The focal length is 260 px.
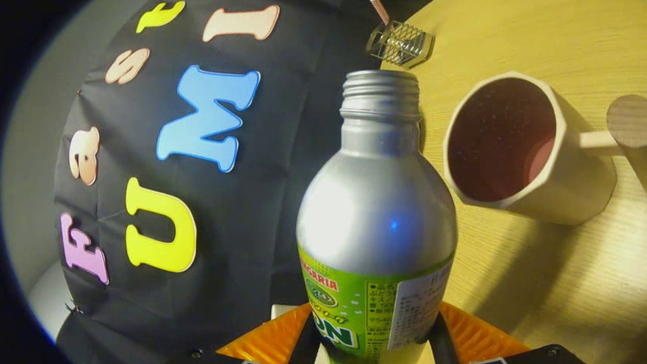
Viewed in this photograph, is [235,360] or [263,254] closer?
[235,360]

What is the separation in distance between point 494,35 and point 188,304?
42.59 inches

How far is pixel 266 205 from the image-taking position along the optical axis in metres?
0.750

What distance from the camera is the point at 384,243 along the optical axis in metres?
0.073

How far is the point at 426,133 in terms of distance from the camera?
15.51 inches

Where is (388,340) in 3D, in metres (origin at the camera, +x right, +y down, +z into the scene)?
(0.024, 0.078, 0.087)

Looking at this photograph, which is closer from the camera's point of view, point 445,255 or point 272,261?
point 445,255

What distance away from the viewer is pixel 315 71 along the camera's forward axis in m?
0.799

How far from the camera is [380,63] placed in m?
0.819

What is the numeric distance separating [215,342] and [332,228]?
0.934m

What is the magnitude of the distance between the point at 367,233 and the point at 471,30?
1.528ft

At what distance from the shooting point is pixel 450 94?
0.351 metres

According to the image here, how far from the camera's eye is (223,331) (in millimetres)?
678

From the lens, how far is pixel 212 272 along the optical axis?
0.700 meters

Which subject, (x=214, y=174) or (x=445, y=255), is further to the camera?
(x=214, y=174)

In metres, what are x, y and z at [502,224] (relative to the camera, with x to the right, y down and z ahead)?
(0.182, 0.047, 0.214)

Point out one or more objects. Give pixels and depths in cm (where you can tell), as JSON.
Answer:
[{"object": "bottle", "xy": [375, 225], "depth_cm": 7.4}, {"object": "counter", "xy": [609, 279]}, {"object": "small wire rack", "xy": [400, 43]}, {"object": "cup", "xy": [520, 147]}]

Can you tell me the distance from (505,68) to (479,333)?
34.7 centimetres
